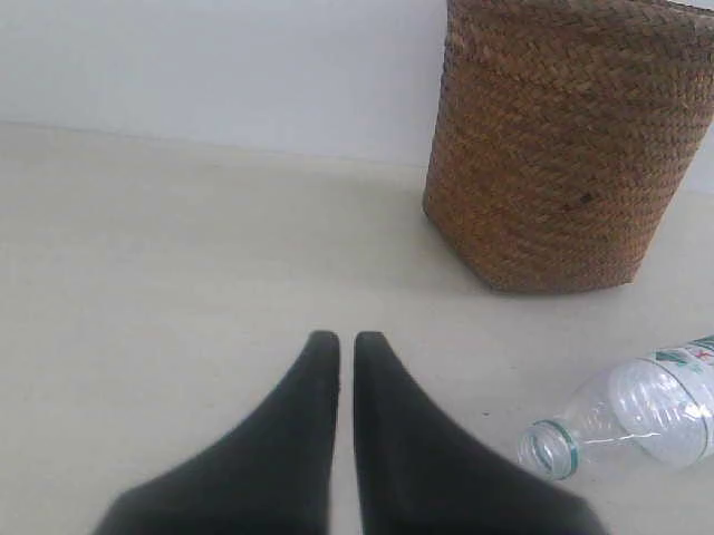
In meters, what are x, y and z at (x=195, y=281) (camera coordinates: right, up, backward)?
(-0.125, -0.030, -0.432)

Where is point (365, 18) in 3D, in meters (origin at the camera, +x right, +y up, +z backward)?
(0.010, 0.224, -0.551)

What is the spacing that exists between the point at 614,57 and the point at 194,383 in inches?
12.49

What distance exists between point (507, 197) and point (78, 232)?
35.3cm

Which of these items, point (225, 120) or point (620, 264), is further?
point (225, 120)

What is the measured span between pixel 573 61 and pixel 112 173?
0.444m

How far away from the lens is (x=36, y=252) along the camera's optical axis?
1.440ft

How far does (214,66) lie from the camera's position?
0.583m

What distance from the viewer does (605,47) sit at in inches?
12.40

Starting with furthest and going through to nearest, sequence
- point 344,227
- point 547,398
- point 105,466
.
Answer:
point 344,227 → point 547,398 → point 105,466

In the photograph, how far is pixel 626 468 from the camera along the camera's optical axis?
33.3cm

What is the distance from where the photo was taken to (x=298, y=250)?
1.595 feet

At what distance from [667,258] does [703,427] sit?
271mm

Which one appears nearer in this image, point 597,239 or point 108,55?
point 597,239

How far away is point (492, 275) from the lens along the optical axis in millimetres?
461

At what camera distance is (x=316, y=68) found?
22.97 inches

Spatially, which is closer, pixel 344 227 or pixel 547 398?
pixel 547 398

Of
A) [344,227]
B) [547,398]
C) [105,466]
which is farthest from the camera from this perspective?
[344,227]

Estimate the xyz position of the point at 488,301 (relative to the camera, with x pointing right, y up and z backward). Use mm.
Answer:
(110, -49, -456)

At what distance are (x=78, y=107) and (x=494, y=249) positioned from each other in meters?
0.472

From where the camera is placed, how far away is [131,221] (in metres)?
0.492

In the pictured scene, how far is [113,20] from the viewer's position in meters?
0.555

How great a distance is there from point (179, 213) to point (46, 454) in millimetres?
260
